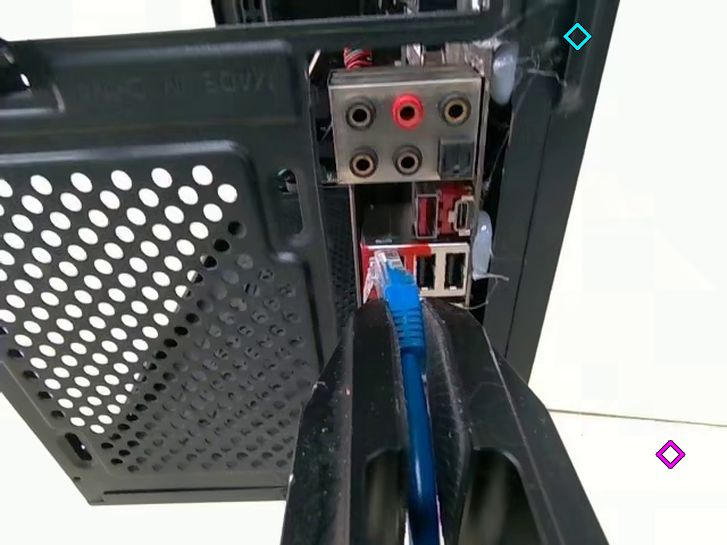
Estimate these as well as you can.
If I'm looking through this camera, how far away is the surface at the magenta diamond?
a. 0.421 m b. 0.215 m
b
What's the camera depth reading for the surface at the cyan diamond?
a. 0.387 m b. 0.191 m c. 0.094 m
c
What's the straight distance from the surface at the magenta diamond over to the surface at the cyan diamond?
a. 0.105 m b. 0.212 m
b
